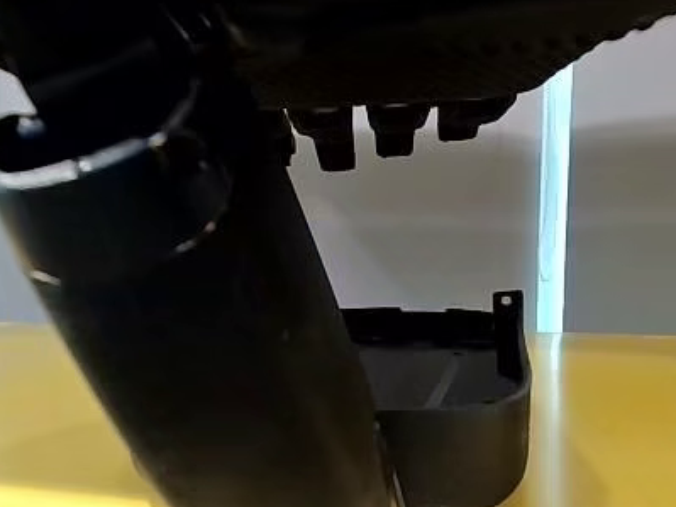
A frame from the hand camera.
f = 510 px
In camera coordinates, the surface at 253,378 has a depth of 6.6 centimetres.
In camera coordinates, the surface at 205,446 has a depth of 6.6 centimetres.
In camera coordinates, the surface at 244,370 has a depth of 6.5 centimetres.
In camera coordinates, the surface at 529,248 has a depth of 60.0 centimetres.
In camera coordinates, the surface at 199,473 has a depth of 6.8 centimetres.
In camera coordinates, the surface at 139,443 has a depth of 6.7 centimetres.
